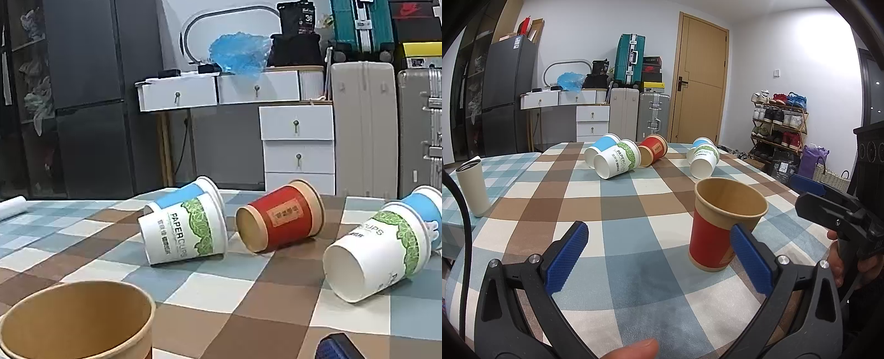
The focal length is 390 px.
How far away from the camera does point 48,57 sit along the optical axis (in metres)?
2.160

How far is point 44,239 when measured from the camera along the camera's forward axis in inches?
20.94

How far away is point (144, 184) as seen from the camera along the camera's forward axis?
2.248 m

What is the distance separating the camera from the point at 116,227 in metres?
0.565

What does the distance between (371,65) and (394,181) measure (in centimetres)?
54.1

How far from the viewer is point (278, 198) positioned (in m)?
0.439

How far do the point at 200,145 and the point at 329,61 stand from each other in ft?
3.380

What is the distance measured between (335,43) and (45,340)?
1.923 meters

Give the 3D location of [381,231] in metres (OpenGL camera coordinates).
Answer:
(0.137, -0.040, -0.310)

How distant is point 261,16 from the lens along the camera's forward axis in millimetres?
2182

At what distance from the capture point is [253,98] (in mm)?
1873

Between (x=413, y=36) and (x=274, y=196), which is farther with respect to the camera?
(x=413, y=36)

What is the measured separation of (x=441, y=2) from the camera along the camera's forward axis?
191.5 centimetres

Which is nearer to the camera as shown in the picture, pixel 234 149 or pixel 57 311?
pixel 57 311

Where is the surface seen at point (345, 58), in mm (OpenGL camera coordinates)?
(607, 587, -1754)

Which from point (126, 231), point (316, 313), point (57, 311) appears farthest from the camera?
point (126, 231)

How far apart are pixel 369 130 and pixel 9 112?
235.2 cm

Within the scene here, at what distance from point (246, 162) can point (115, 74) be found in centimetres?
93.9

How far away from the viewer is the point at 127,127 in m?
2.099

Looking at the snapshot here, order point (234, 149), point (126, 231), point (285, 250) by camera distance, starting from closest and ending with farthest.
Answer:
point (285, 250)
point (126, 231)
point (234, 149)

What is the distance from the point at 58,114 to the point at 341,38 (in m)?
1.668

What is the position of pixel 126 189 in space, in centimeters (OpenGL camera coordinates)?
(-54.0, -5.3, -217.6)

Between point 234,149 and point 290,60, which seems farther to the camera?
point 234,149
